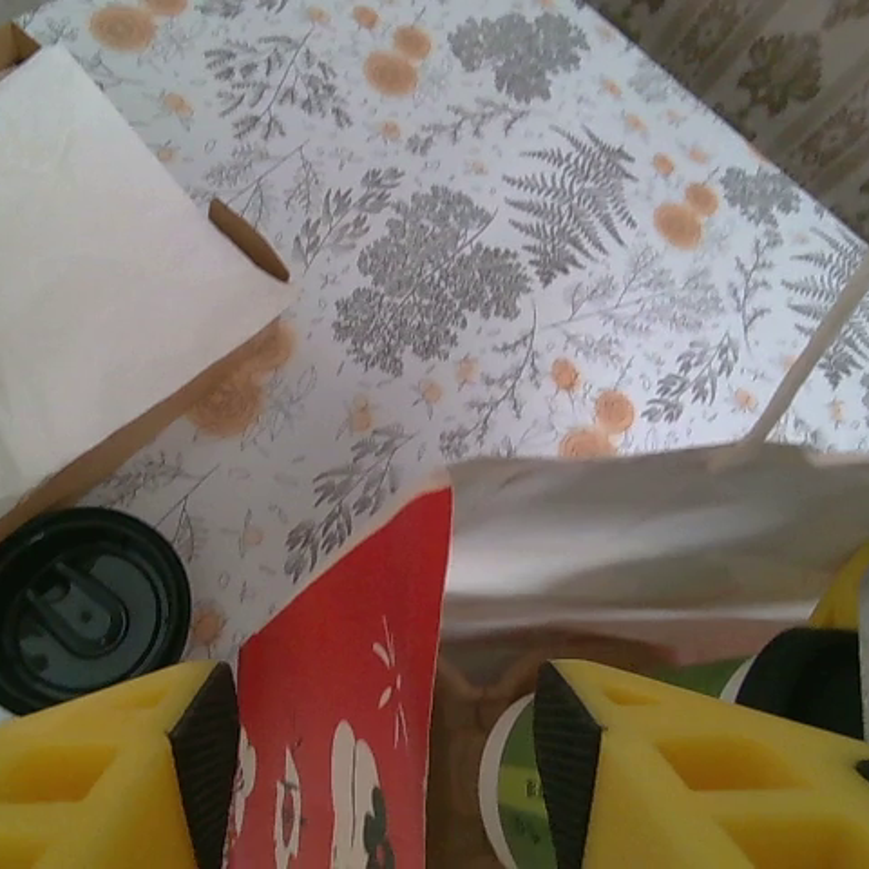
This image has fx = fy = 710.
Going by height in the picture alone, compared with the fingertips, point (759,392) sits higher.
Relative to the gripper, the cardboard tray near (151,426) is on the left.
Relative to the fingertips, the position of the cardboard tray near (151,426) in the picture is higher.
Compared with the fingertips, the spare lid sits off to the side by 0.13 m left.
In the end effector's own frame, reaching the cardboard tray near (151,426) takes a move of 0.11 m left, 0.07 m down and 0.24 m forward.
